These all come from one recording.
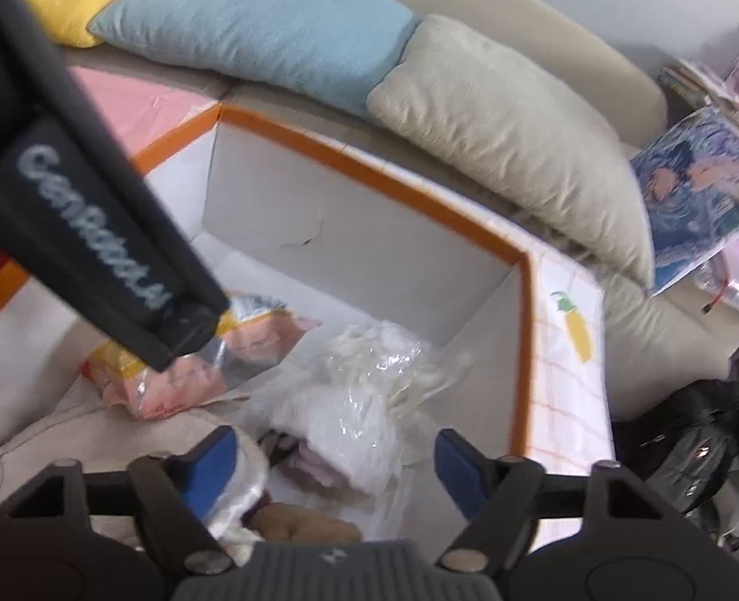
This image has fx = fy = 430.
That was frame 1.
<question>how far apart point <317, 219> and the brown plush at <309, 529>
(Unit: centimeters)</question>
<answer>Roughly 18.7 centimetres</answer>
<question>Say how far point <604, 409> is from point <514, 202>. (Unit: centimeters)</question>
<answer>Roughly 27.3 centimetres</answer>
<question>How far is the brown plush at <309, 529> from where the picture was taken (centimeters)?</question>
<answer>Roughly 16.5 centimetres</answer>
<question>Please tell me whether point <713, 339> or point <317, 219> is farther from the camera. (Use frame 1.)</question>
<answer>Point <713, 339></answer>
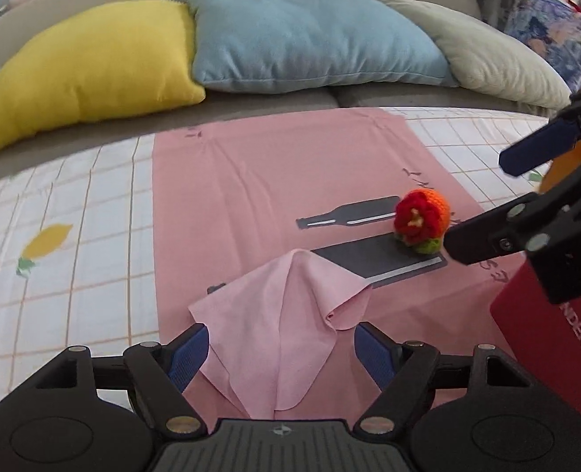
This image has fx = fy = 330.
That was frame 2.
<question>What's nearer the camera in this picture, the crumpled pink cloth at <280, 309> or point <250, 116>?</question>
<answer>The crumpled pink cloth at <280, 309></answer>
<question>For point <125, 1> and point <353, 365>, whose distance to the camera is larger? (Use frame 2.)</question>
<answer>Point <125, 1></answer>
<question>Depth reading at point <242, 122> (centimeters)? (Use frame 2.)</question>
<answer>Roughly 36.5 centimetres</answer>
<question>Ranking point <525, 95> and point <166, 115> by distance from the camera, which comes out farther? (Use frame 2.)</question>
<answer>Point <525, 95></answer>
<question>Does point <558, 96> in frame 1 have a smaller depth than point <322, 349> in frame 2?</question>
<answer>No</answer>
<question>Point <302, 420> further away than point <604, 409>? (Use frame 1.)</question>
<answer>No</answer>
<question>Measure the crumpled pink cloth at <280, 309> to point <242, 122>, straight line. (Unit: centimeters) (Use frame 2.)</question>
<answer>Roughly 24.8 centimetres</answer>
